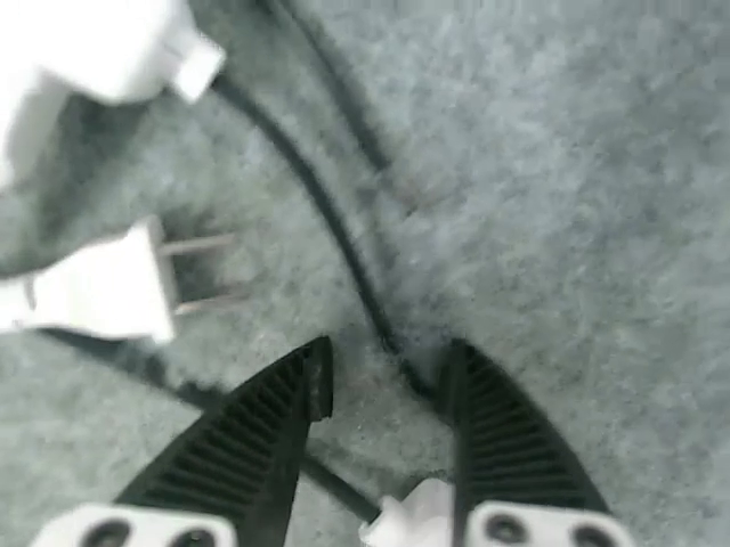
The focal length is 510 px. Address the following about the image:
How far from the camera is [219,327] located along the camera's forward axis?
0.379 feet

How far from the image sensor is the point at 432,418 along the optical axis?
0.129m

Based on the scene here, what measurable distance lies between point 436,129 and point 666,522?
5.17 inches

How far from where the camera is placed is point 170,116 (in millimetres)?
102

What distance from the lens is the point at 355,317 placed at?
0.390ft

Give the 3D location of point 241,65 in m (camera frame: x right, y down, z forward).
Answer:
(-0.026, -0.041, 0.100)

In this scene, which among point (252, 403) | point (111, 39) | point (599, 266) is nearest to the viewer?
point (111, 39)

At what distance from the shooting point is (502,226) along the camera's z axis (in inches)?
4.59

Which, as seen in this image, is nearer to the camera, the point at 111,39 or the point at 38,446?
the point at 111,39

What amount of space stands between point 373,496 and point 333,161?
0.086m

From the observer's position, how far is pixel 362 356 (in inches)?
4.80

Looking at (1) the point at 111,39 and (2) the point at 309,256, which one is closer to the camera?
(1) the point at 111,39

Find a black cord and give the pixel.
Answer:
(343,239)

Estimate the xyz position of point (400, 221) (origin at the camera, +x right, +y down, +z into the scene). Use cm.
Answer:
(0.5, -1.2, 11.3)

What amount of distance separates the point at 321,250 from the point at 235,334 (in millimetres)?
28

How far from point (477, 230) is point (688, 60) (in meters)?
0.057

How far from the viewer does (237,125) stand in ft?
0.340

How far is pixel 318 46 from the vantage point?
10.1cm

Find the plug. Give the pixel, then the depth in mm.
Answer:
[104, 291], 97 mm
